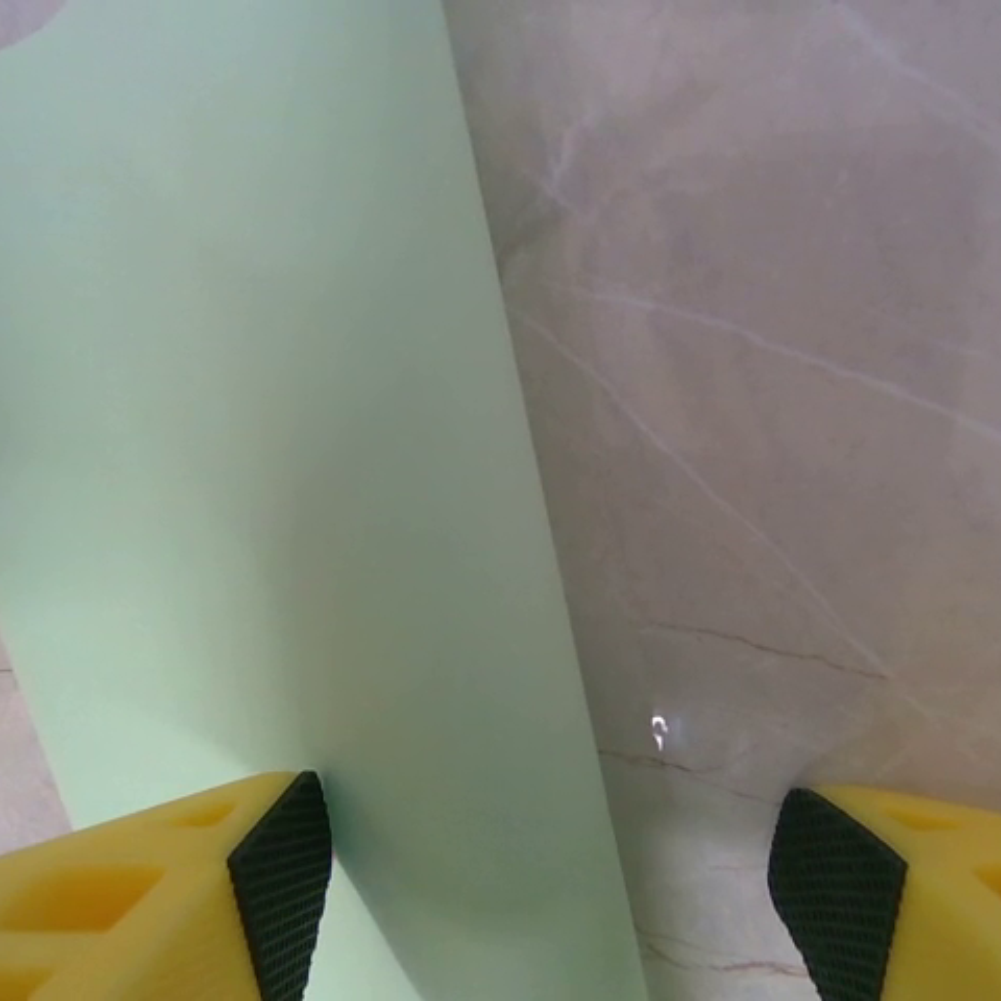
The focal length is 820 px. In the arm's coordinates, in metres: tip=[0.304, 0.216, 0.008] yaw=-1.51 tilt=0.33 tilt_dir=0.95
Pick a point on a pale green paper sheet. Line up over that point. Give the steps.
Pale green paper sheet: at (197, 297)
Where the gripper would land: (569, 800)
Gap right in the image ≈ -0.042 m
Gap up in the image ≈ 0.058 m
Image right, in the arm's axes = (cos(yaw), sin(yaw)) = (cos(-1.51), sin(-1.51)) = (0.061, -0.998)
Image up, in the arm's axes = (-sin(yaw), cos(yaw)) = (0.998, 0.061)
Move = gap right × image right + gap up × image up = -0.042 × (0.061, -0.998) + 0.058 × (0.998, 0.061) = (0.055, 0.045) m
Target = tip + move = (0.304, 0.216) + (0.055, 0.045) = (0.359, 0.261) m
Length of the move = √(0.055² + 0.045²) = 0.071 m
Lined up before the move (within 0.02 m)? 0.071 ≥ 0.02, so no
